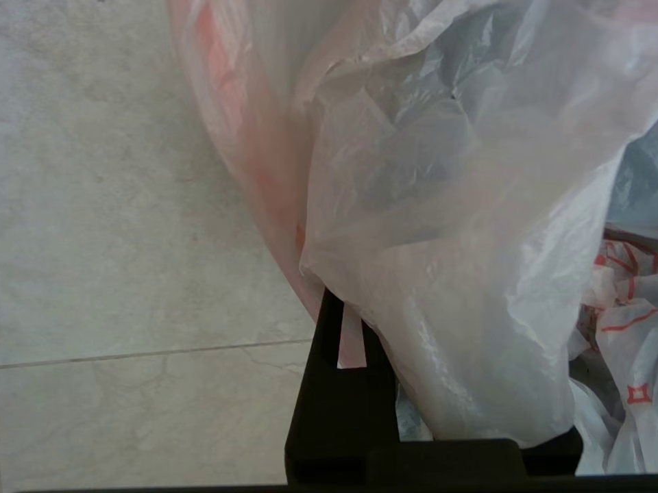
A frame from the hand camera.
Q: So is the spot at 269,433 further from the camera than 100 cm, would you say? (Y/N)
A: N.
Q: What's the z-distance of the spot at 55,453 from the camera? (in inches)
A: 14.2 in.
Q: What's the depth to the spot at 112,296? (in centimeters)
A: 34.2 cm.
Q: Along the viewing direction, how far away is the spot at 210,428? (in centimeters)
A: 39.9 cm.
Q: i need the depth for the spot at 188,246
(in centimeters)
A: 35.0 cm.
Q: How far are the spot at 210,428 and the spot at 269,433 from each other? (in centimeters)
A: 5.6 cm.
